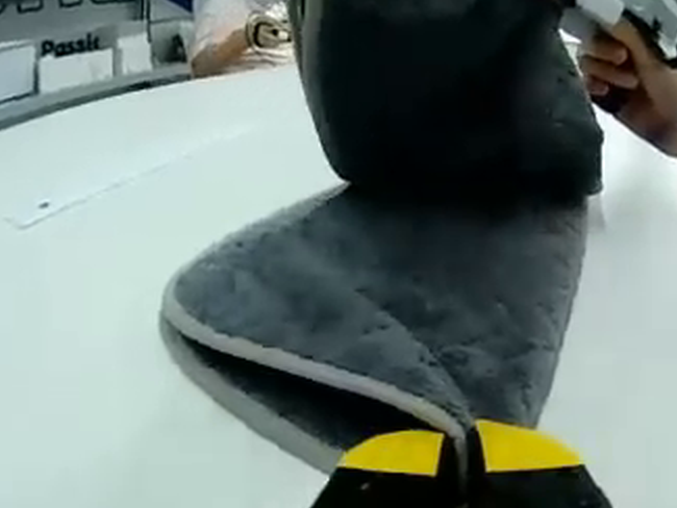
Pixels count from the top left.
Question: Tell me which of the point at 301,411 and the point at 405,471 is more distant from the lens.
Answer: the point at 301,411

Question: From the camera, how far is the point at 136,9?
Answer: 95.6 inches

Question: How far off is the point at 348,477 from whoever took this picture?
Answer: 3.3 inches

